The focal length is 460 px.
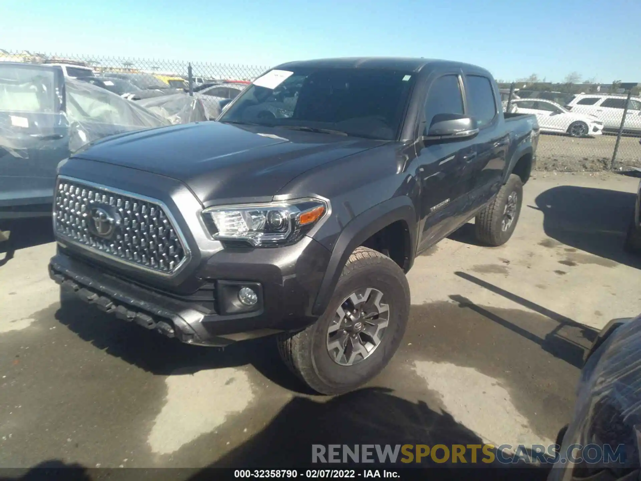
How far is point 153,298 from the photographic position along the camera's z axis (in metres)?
2.36

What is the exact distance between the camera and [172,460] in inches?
92.9

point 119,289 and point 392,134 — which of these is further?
point 392,134

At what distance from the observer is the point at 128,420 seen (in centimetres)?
261

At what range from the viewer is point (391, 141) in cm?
303

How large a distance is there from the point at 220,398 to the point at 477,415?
1.56 meters

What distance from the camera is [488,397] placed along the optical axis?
290cm

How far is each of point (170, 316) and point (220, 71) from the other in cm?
896

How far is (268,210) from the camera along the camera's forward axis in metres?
2.20

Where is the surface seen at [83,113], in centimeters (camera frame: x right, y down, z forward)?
(-297, -160, 577)

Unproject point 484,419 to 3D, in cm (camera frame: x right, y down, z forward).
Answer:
(97, 105, 271)

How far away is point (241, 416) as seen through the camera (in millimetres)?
2668

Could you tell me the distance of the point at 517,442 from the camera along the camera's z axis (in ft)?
8.37

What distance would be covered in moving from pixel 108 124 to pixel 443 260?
4.48 m

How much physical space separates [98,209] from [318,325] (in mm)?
1334

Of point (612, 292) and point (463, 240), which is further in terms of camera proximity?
point (463, 240)

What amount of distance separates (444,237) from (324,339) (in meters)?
1.86

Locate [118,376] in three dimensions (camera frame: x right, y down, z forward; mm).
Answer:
(-1303, 879, 2963)

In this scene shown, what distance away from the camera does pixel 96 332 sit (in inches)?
136

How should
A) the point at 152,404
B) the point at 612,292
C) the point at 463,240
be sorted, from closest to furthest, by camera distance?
the point at 152,404 < the point at 612,292 < the point at 463,240

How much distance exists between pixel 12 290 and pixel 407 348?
136 inches

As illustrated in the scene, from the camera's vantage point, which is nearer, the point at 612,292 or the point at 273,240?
the point at 273,240

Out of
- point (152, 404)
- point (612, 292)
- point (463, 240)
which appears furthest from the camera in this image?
point (463, 240)
